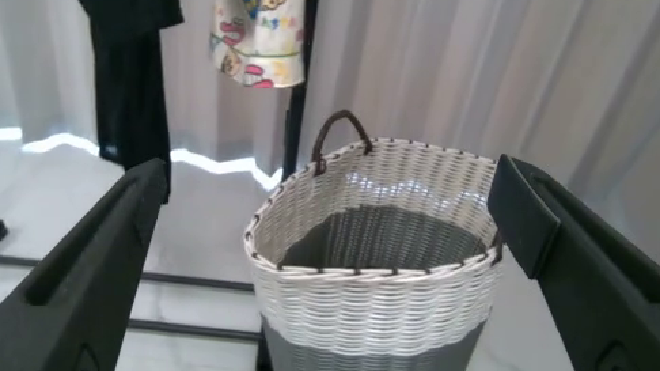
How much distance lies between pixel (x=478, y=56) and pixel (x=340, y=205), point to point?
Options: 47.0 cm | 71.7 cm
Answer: 71.7 cm
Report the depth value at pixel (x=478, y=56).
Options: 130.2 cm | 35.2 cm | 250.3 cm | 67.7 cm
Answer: 130.2 cm
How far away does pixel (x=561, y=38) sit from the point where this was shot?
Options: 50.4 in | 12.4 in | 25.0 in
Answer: 50.4 in
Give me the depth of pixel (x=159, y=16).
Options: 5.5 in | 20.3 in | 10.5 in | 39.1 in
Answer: 20.3 in
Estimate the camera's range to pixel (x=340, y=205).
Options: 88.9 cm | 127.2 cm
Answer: 88.9 cm
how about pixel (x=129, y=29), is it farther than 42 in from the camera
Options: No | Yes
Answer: No
